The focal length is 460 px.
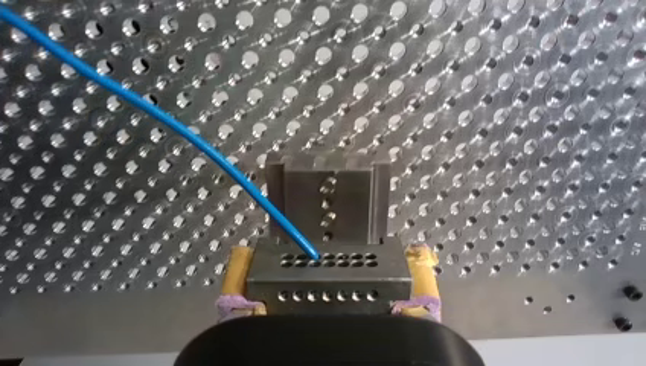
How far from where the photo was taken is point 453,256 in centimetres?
31.8

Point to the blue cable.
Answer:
(153, 115)

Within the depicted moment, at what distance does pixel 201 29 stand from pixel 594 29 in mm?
208

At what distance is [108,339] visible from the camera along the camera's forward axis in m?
0.353

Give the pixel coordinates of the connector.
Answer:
(328,288)

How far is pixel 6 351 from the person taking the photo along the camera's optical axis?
1.183 feet

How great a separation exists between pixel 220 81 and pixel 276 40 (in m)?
0.040

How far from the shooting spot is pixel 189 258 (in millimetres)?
316

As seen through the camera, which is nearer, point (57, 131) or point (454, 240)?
point (57, 131)

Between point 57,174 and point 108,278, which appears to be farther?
point 108,278

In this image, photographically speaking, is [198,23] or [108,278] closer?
[198,23]

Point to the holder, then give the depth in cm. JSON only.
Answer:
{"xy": [328, 195], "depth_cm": 16.3}

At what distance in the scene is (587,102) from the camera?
26.3cm

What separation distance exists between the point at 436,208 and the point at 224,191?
136 millimetres

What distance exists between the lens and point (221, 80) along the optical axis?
25.7cm

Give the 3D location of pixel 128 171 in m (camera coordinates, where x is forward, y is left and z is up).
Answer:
(0.285, 0.122, 0.015)

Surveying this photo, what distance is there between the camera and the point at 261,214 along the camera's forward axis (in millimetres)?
299

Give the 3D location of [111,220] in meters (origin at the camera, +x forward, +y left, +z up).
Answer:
(0.302, 0.140, -0.016)

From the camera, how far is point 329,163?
164 millimetres

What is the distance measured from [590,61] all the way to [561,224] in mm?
106
